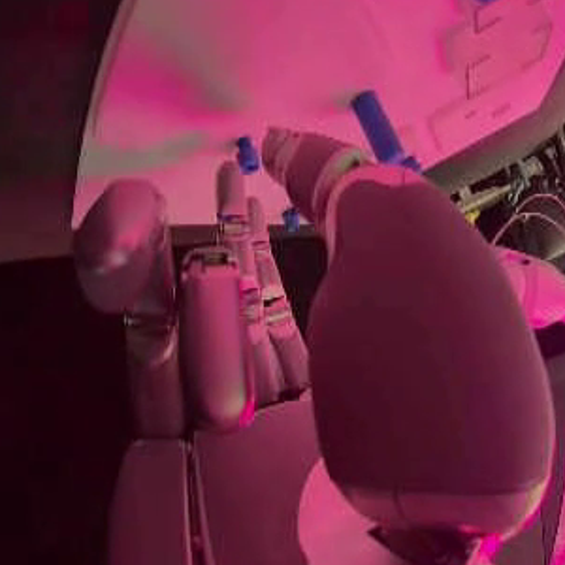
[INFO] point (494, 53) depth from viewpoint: 9.2 cm
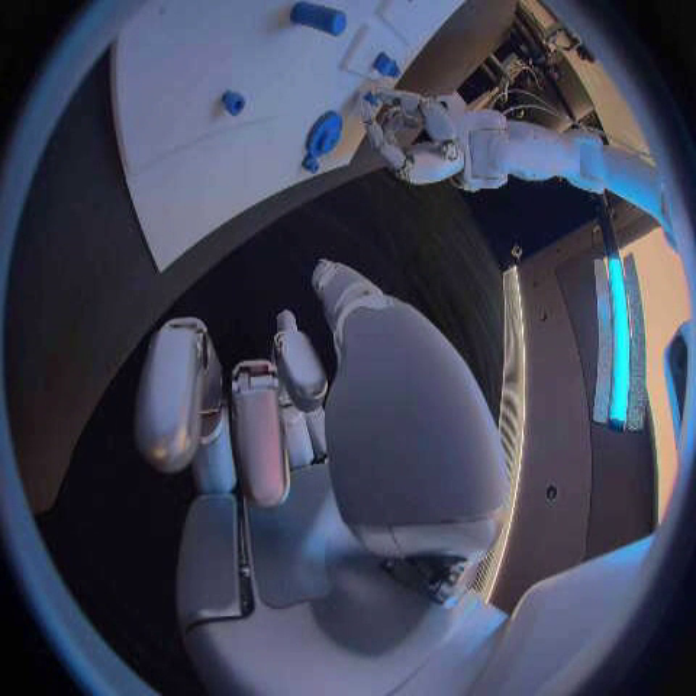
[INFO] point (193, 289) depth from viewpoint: 22.9 cm
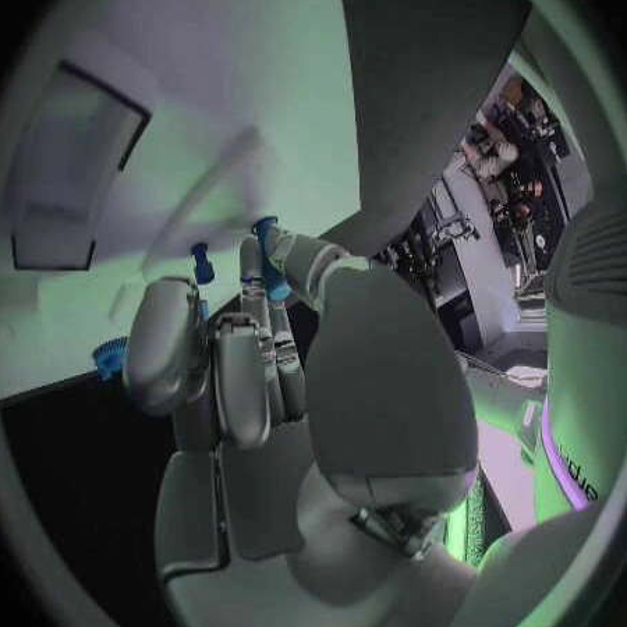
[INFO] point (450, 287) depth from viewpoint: 132.8 cm
